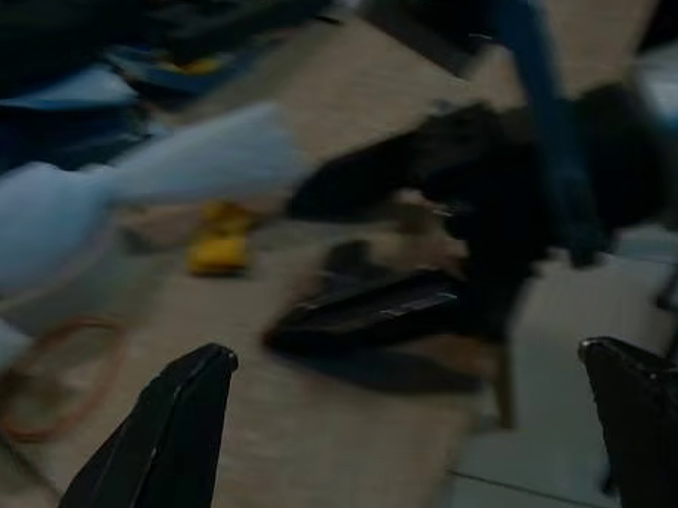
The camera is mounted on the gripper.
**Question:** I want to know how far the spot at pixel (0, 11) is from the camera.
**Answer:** Estimated at 34.0 centimetres.

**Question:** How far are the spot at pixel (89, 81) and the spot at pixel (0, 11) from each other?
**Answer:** I get 7.2 centimetres.

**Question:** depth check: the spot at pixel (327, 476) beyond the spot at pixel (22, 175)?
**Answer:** No

